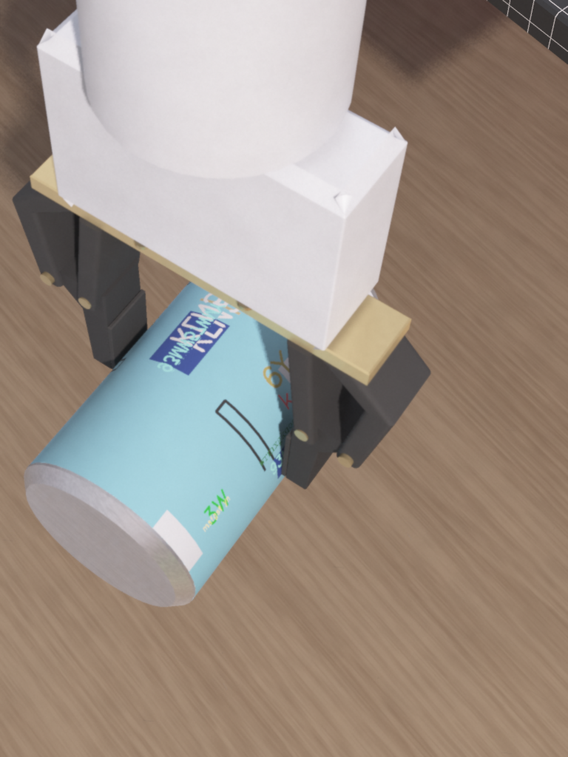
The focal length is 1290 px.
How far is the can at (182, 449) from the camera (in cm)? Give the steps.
Physical size ≈ 6.4 cm
Opposite edges: (98, 386), (260, 508)
Size in pixels = sqrt((260 - 98)^2 + (508 - 386)^2) = 203 px
Depth = focal length * physical size / size in pixels = 1290 * 6.4 / 203 = 40.7 cm
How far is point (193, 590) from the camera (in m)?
0.392
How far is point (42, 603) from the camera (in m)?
1.518
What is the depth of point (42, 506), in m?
0.404
